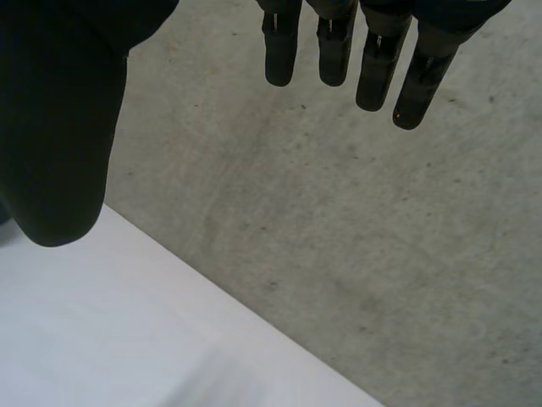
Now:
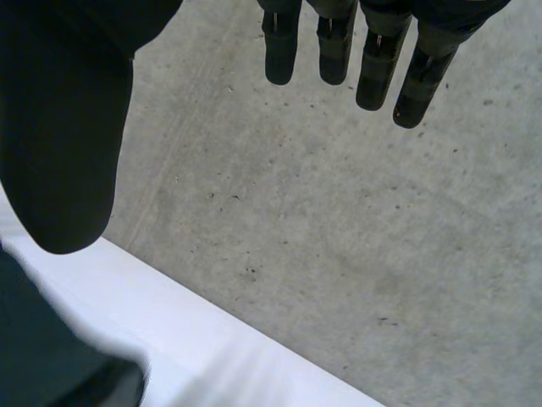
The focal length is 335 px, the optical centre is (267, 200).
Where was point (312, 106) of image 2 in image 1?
[326, 168]
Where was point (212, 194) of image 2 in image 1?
[246, 225]
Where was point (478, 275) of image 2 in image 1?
[435, 305]
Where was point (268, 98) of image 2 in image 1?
[293, 157]
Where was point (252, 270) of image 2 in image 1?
[272, 283]
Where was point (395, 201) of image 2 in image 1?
[380, 246]
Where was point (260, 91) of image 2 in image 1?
[288, 151]
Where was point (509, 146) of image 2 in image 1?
[469, 215]
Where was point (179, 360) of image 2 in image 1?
[221, 347]
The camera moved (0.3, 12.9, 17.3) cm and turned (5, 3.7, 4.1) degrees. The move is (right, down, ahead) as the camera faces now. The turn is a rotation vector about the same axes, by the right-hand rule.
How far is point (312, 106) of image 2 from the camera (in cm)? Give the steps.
Same point in image 1: (326, 168)
Lens distortion: small
Without the rotation = (326, 168) rotated by (-5, -3.7, -4.1) degrees = (302, 194)
Shift in y = 194 − 106 = 88 px
Pixels from centre = 194 − 200 = -6 px
Depth = (focal length × move down − pixels from centre × move ahead) / shift = (335 × 12.9 − (-6) × 17.3) / 88 = (4321.5 − (-103.8)) / 88 = 4425.3 / 88 = 50.3 cm
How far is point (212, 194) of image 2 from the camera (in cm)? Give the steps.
Same point in image 1: (246, 225)
Lens distortion: small
Without the rotation = (246, 225) rotated by (-5, -3.7, -4.1) degrees = (227, 257)
Shift in y = 257 − 194 = 63 px
Pixels from centre = 257 − 200 = 57 px
Depth = (focal length × move down − pixels from centre × move ahead) / shift = (335 × 12.9 − 57 × 17.3) / 63 = (4321.5 − 986.1) / 63 = 3335.4 / 63 = 52.9 cm
